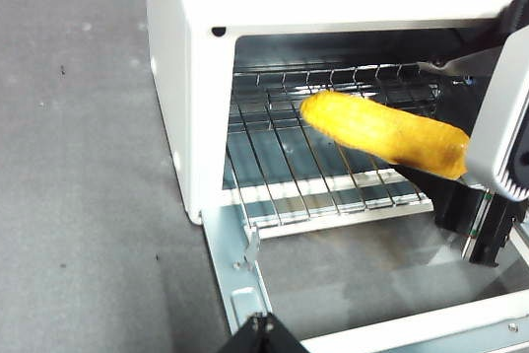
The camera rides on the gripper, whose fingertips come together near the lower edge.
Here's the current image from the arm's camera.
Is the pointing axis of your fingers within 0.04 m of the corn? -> Nope.
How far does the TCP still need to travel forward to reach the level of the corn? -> ~0.195 m.
